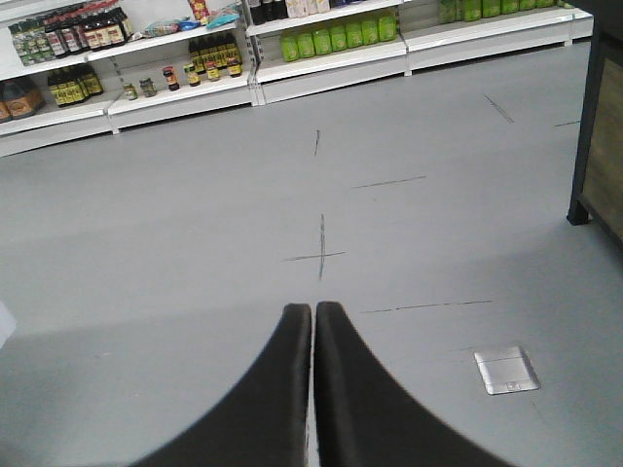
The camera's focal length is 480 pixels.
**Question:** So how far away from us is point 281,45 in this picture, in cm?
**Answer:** 288.8

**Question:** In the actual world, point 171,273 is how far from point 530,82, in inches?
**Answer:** 81.7

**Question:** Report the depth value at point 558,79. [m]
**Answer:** 2.348

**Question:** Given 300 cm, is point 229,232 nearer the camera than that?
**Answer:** yes

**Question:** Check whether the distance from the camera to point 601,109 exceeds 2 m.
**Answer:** no

